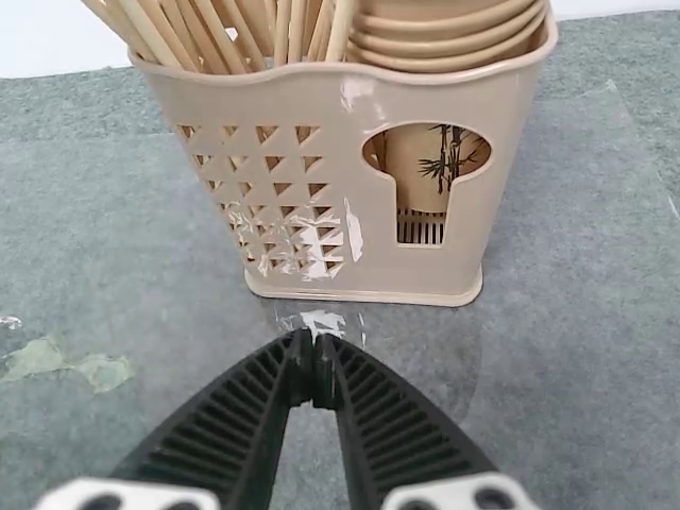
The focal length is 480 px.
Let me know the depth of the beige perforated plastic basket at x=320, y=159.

0.186 meters.

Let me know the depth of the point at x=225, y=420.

0.095 meters.

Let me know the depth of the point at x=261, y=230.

0.236 meters.

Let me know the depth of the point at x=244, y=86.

0.157 meters.

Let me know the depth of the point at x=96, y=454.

0.245 meters.

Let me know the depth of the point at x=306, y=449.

0.237 meters.

